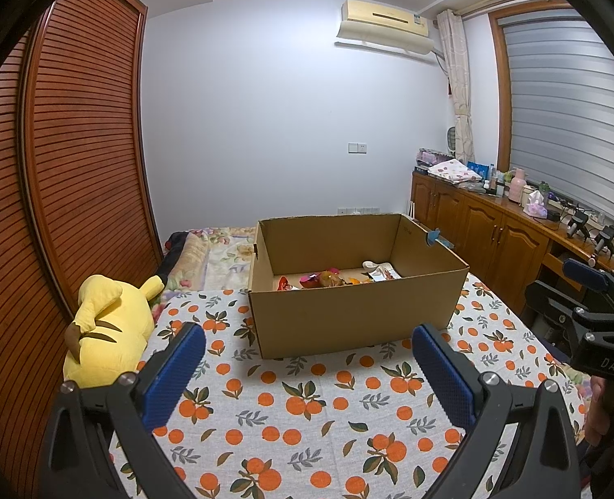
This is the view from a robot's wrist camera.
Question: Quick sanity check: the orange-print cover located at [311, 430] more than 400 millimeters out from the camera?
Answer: nope

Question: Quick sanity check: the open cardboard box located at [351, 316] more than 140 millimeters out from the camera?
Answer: yep

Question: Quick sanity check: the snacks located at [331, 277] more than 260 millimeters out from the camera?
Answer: yep

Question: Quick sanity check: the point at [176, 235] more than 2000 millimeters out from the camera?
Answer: nope

